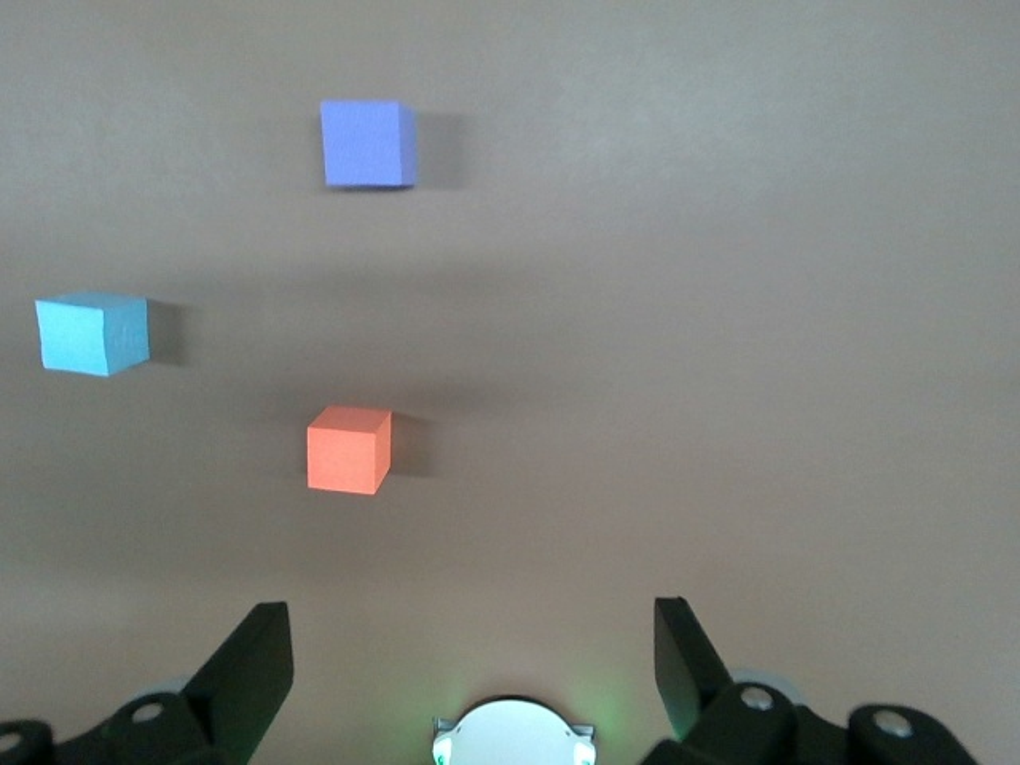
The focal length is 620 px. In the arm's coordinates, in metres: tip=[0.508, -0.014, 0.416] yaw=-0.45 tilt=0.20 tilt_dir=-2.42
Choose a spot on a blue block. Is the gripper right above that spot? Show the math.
Blue block: at (370, 144)
Going straight down, the gripper lands at: (532, 315)
Gap right in the image ≈ -0.120 m
Gap up in the image ≈ 0.143 m
Image right, in the arm's axes = (cos(yaw), sin(yaw)) = (cos(-0.45), sin(-0.45)) = (0.900, -0.435)
Image up, in the arm's axes = (-sin(yaw), cos(yaw)) = (0.435, 0.900)
Move = gap right × image right + gap up × image up = -0.120 × (0.900, -0.435) + 0.143 × (0.435, 0.900) = (-0.046, 0.181) m
New position = tip + move = (0.508, -0.014) + (-0.046, 0.181) = (0.462, 0.167) m
Distance to move = √((-0.046)² + 0.181²) = 0.187 m
Lined up (within 0.02 m)? 0.187 ≥ 0.02, so no
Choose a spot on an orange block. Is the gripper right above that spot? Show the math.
Orange block: at (348, 439)
Going straight down, the gripper lands at: (532, 315)
Gap right in the image ≈ -0.162 m
Gap up in the image ≈ -0.102 m
Image right, in the arm's axes = (cos(yaw), sin(yaw)) = (cos(-0.45), sin(-0.45)) = (0.900, -0.435)
Image up, in the arm's axes = (-sin(yaw), cos(yaw)) = (0.435, 0.900)
Move = gap right × image right + gap up × image up = -0.162 × (0.900, -0.435) + (-0.102) × (0.435, 0.900) = (-0.190, -0.021) m
New position = tip + move = (0.508, -0.014) + (-0.190, -0.021) = (0.318, -0.035) m
Distance to move = √((-0.190)² + (-0.021)²) = 0.191 m
Lined up (within 0.02 m)? 0.191 ≥ 0.02, so no
